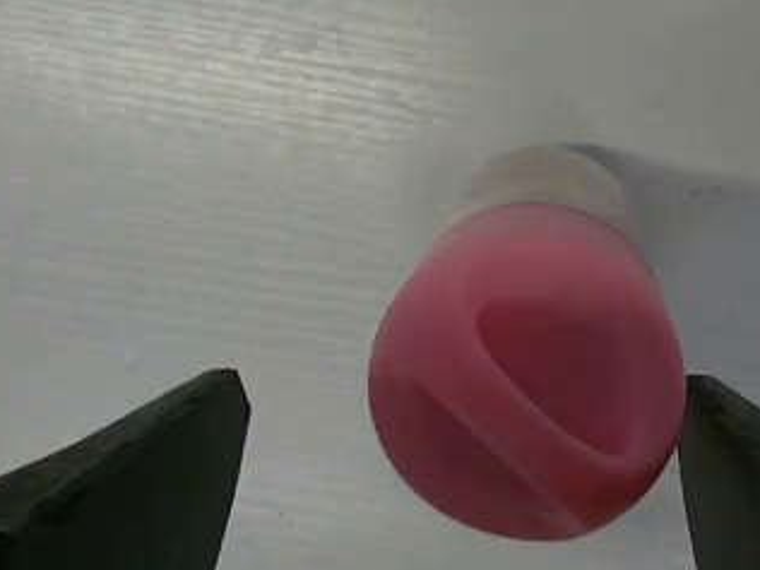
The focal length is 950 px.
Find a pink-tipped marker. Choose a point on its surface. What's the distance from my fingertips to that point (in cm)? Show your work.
Where the fingertips would meet: pixel (455, 396), depth: about 14.9 cm
Pink-tipped marker: pixel (527, 366), depth: about 11.6 cm
Forward = object depth - fingertip depth = 11.6 - 14.9 = -3.3 cm
Right of the fingertips: about 1.0 cm
Down from the fingertips: about -0.8 cm
Total distance = sqrt(forward^2 + right^2 + down^2) = sqrt((-3.3)^2 + 1.0^2 + (-0.8)^2) = 3.5 cm
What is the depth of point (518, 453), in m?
0.117
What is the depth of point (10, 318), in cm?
25.6
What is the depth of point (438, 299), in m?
0.118
